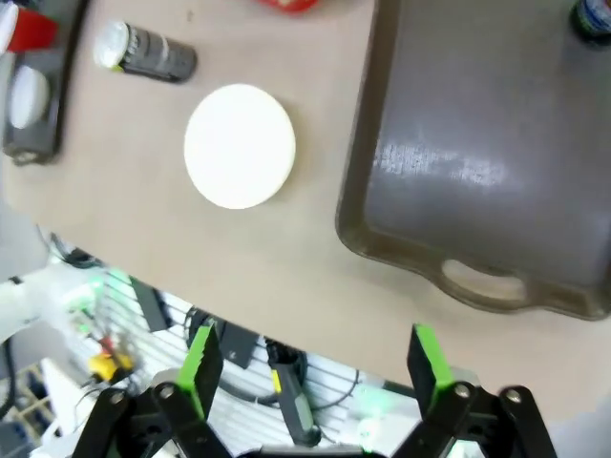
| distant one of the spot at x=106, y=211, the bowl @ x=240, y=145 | the spot at x=106, y=211 |
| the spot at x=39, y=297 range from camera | 58.7 cm |
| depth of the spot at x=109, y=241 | 46.0 cm |
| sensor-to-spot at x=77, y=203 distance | 47.8 cm |
